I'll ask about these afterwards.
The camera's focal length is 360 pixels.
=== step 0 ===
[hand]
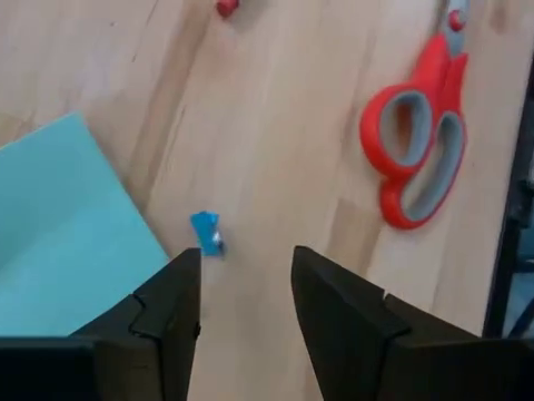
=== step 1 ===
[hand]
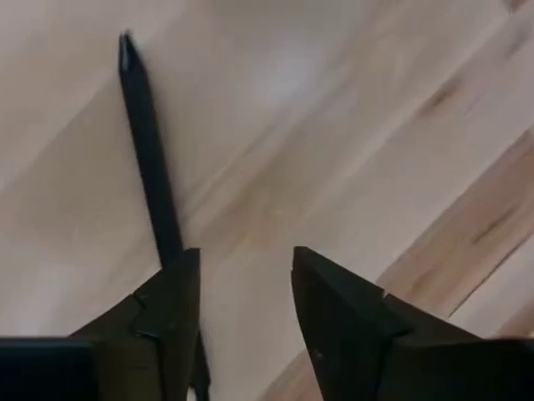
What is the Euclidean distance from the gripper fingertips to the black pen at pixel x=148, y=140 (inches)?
2.3
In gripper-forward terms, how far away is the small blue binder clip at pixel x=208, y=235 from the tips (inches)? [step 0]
0.9
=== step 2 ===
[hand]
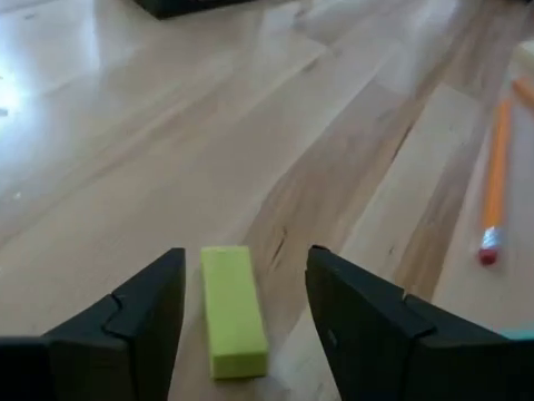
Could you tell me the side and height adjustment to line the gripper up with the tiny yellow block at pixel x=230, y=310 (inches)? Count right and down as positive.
-0.2, 1.2
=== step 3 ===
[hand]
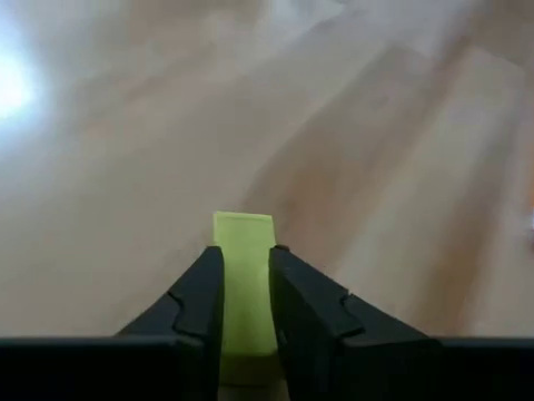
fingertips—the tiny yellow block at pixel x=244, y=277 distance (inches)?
0.5
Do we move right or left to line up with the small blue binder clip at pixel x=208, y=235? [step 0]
left
